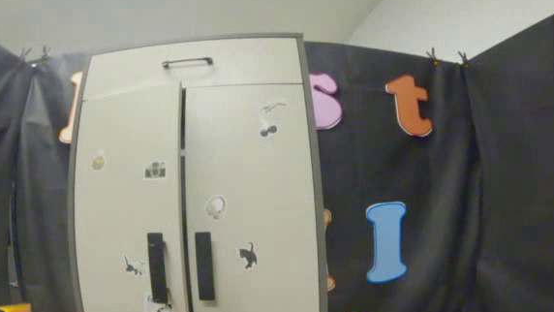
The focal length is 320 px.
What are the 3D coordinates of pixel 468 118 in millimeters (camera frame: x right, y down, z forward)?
(828, -209, 1165)

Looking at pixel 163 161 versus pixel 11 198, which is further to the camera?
pixel 11 198

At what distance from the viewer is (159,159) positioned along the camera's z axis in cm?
60.6

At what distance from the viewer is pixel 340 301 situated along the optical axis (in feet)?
3.04

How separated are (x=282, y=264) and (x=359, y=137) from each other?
65.2cm

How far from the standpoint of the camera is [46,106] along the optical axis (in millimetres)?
935

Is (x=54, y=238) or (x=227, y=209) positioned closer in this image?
(x=227, y=209)

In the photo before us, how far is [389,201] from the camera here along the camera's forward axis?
1.03m

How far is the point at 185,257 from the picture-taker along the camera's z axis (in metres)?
0.56

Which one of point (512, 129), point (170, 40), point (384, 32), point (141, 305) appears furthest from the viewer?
point (384, 32)

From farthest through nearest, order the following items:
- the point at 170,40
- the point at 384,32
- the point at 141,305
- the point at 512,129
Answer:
the point at 384,32, the point at 512,129, the point at 170,40, the point at 141,305

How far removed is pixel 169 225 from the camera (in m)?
0.57

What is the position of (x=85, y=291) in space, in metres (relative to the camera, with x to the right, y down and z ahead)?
(-0.407, 0.313, 0.509)

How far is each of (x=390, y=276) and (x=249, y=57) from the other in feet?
2.99

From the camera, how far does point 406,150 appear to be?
3.570ft

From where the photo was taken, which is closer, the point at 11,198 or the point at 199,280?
the point at 199,280

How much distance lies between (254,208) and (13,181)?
3.043 ft

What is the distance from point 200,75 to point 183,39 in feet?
0.46

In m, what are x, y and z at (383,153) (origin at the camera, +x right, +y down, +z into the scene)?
(0.379, -0.017, 1.069)

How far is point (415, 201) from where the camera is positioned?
1047 millimetres

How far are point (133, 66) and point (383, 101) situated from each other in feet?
2.86

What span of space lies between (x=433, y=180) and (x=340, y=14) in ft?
6.64

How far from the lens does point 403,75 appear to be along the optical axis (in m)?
1.18
